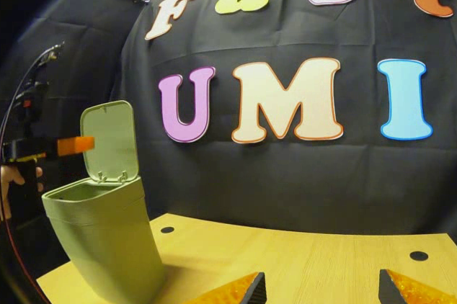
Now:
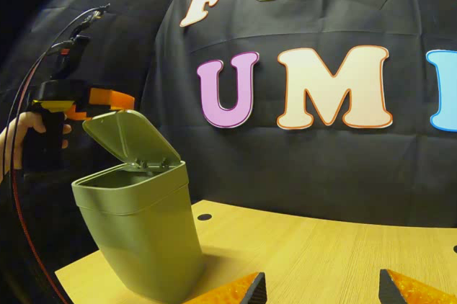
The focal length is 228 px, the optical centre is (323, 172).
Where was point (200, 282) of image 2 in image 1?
[162, 291]
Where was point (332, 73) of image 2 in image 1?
[284, 87]
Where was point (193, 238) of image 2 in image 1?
[153, 250]
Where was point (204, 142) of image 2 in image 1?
[164, 156]
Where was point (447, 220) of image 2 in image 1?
[403, 228]
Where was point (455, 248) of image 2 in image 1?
[411, 254]
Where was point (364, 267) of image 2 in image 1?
[319, 275]
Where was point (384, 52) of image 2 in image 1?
[336, 64]
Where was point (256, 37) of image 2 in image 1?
[214, 51]
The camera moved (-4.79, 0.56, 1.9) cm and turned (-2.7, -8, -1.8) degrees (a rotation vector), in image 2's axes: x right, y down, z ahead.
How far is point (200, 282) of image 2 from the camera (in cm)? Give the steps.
In image 1: (162, 291)
Lens distortion: too large to triangulate
Depth by eye: about 40.8 cm
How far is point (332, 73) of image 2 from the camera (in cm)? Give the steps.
In image 1: (284, 87)
Lens distortion: too large to triangulate
Depth by eye: about 65.6 cm
